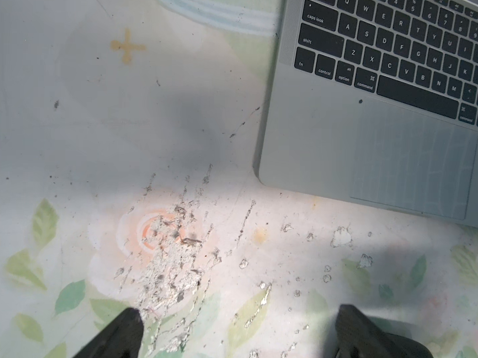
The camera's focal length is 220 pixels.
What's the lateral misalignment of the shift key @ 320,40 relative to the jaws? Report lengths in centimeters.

right 6.8

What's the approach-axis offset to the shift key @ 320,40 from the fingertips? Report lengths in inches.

6.1

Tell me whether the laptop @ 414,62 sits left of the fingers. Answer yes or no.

No.

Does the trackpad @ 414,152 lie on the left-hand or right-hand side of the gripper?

right

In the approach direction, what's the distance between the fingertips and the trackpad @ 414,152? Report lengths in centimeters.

13.8

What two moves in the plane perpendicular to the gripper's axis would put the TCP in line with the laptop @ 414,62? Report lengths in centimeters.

right 16.1 / up 8.8

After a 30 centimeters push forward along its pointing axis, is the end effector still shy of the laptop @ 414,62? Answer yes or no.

No.

